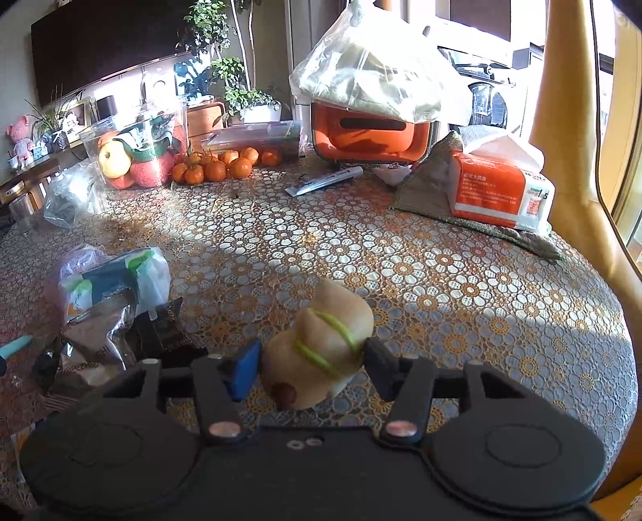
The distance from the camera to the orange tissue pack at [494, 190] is 289 millimetres.
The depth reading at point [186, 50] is 1137 millimetres.
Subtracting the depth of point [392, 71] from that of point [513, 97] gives 1000 millimetres.
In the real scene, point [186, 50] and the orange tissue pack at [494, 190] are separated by 1633 millimetres, point to point.
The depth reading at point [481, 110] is 1365 millimetres.
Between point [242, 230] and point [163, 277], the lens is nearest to point [163, 277].
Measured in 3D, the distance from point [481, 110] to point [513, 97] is 324 millimetres.
